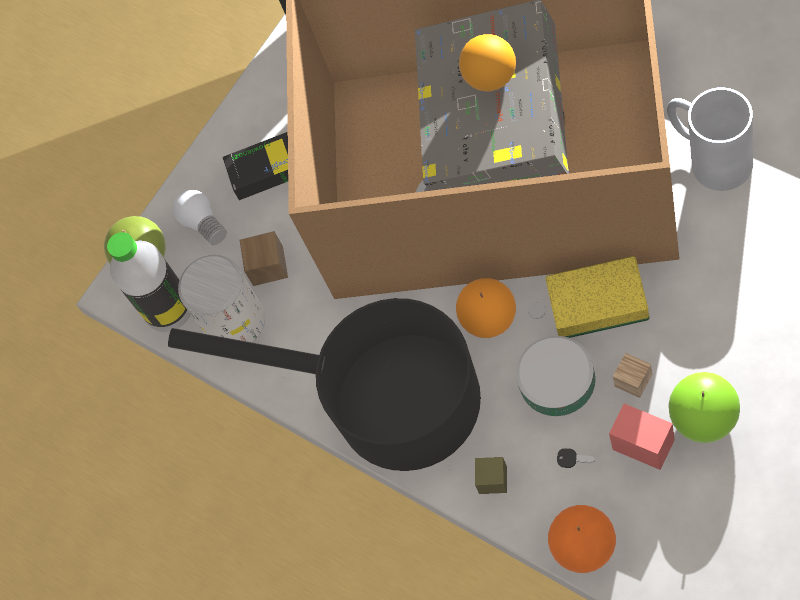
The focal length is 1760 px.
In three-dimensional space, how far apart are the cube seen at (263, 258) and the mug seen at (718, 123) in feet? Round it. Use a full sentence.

The Euclidean distance from the cube seen at (263, 258) to the mug seen at (718, 123) measures 2 ft.

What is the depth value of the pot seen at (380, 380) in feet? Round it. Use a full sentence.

The camera's distance to the pot seen at (380, 380) comes out to 7 ft.

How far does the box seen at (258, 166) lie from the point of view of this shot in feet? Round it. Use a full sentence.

In camera coordinates, the box seen at (258, 166) has a depth of 7 ft.

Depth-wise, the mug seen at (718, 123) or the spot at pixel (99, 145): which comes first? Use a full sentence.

Comparing how far the mug seen at (718, 123) and the spot at pixel (99, 145) are from the camera, the nearer is the mug seen at (718, 123).

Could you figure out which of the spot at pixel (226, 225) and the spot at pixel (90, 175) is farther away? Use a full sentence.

Seen from the camera, of the spot at pixel (226, 225) and the spot at pixel (90, 175) the further one is the spot at pixel (90, 175).

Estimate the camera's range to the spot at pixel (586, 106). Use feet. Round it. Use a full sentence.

Seen from the camera, the spot at pixel (586, 106) lies at a depth of 7 ft.

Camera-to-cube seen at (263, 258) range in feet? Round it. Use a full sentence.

The picture puts the cube seen at (263, 258) at a depth of 7 ft.

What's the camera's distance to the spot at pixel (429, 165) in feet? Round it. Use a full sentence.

Judging by eye, the spot at pixel (429, 165) is 6 ft from the camera.

